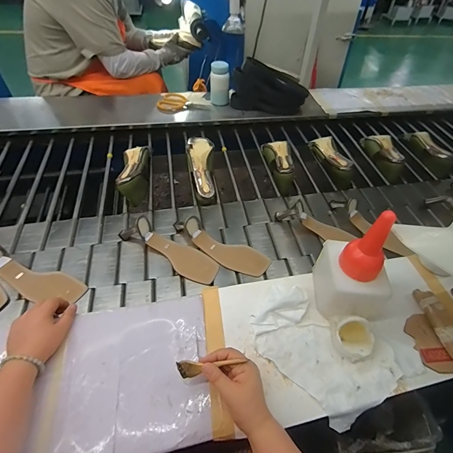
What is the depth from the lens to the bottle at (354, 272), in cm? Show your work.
Edges: (378, 217), (377, 317)
Real size across the view ≈ 17.8 cm
Size in pixels = √((378 - 377)² + (317 - 217)²) = 100 px
Focal length ≈ 290 px
Depth = focal length · real size / size in pixels = 290 · 17.8 / 100 = 51.6 cm
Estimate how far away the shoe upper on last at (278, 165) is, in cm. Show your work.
Edges: (274, 141), (287, 196)
Real size across the view ≈ 17.7 cm
Size in pixels = √((287 - 274)² + (196 - 141)²) = 57 px
Depth = focal length · real size / size in pixels = 290 · 17.7 / 57 = 90.1 cm
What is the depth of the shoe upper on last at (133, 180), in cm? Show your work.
Edges: (137, 146), (134, 207)
Real size across the view ≈ 17.9 cm
Size in pixels = √((137 - 134)² + (207 - 146)²) = 61 px
Depth = focal length · real size / size in pixels = 290 · 17.9 / 61 = 85.1 cm
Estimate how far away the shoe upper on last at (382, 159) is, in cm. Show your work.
Edges: (364, 137), (397, 180)
Real size across the view ≈ 18.2 cm
Size in pixels = √((397 - 364)² + (180 - 137)²) = 54 px
Depth = focal length · real size / size in pixels = 290 · 18.2 / 54 = 97.7 cm
